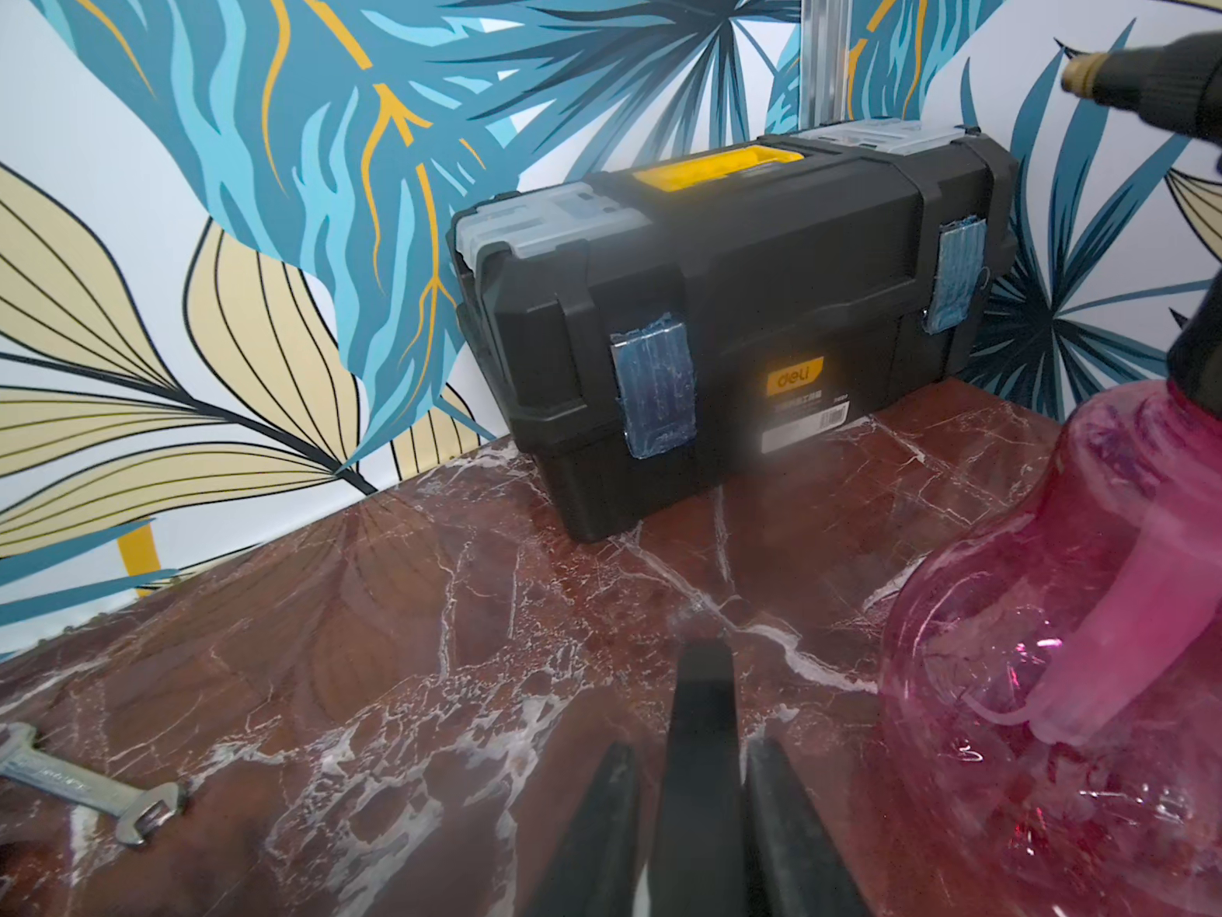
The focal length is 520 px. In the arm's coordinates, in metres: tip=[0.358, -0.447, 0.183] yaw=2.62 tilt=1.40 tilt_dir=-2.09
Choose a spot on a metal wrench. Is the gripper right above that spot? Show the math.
Metal wrench: at (139, 807)
Where the gripper would land: (690, 764)
Gap right in the image ≈ -0.286 m
Gap up in the image ≈ 0.066 m (measured parallel to the ground, though from here the point appears below the landing spot)
Image right, in the arm's axes = (cos(yaw), sin(yaw)) = (cos(2.62), sin(2.62)) = (-0.867, 0.498)
Image up, in the arm's axes = (-sin(yaw), cos(yaw)) = (-0.498, -0.867)
Move = gap right * image right + gap up * image up = -0.286 * (-0.867, 0.498) + 0.066 * (-0.498, -0.867) = (0.215, -0.200) m
Goal = tip + move = (0.358, -0.447) + (0.215, -0.200) = (0.573, -0.647) m
Distance to move = sqrt(0.215^2 + (-0.200)^2) = 0.294 m
Lined up (within 0.02 m)? 0.294 >= 0.02, so no
